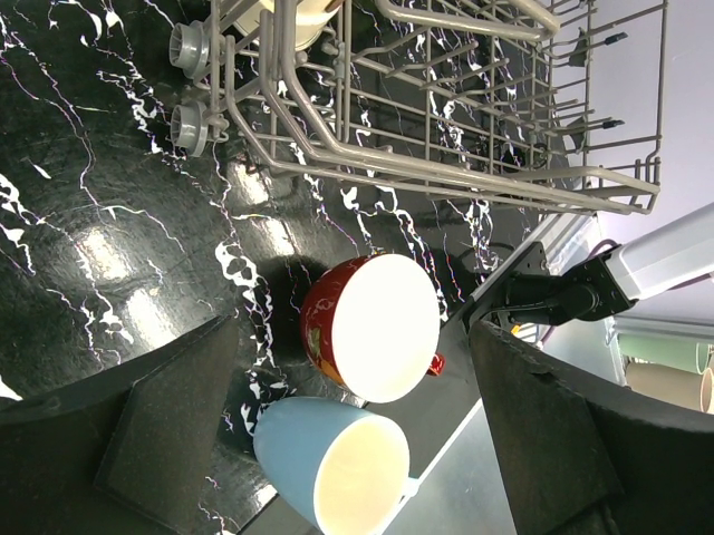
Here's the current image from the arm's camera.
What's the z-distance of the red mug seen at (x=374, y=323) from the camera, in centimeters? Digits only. 31.6
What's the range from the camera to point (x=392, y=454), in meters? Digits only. 0.308
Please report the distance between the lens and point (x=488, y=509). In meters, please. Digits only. 0.558
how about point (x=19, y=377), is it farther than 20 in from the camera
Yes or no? No.
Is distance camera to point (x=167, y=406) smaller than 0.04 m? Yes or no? No.
